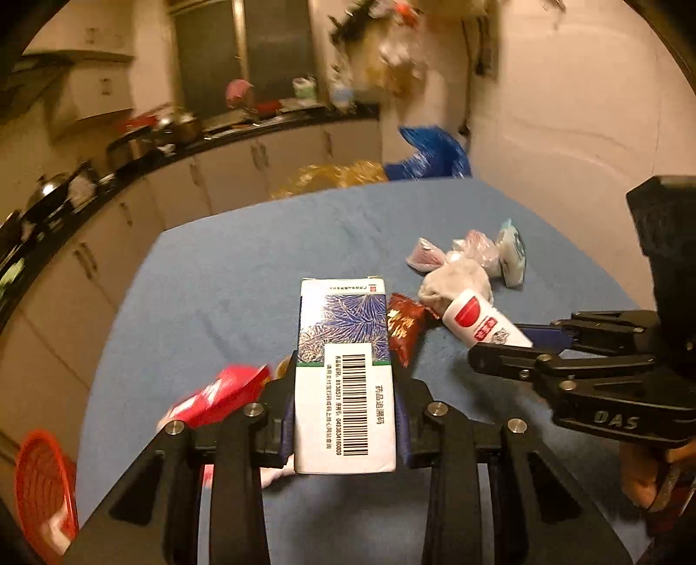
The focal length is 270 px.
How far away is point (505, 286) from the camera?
0.258 m

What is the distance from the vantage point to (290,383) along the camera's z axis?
8.7cm

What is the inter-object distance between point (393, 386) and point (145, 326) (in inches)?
11.53

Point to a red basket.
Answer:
[44,491]

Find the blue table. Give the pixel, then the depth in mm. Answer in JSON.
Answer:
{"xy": [244, 270], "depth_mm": 310}

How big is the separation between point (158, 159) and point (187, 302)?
59.86 inches

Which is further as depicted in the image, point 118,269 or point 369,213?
point 118,269

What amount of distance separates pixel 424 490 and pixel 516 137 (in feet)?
2.351

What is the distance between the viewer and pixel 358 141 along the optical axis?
1.362 m

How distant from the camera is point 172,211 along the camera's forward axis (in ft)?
4.333

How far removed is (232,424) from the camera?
67 millimetres

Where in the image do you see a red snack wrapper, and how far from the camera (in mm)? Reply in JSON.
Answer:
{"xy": [403, 328], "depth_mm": 190}

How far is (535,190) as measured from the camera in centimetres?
48.5

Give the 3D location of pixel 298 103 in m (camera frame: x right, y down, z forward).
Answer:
(-0.344, -1.358, 1.590)

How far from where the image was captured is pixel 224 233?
391 millimetres

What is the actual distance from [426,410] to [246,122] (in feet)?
6.503

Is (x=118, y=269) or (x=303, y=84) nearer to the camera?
(x=118, y=269)

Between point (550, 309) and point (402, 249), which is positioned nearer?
point (550, 309)

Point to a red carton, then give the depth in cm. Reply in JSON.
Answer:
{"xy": [222, 396], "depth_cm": 14.6}

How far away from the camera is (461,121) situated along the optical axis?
0.661m

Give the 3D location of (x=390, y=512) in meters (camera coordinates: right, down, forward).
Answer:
(0.027, 0.133, 0.116)
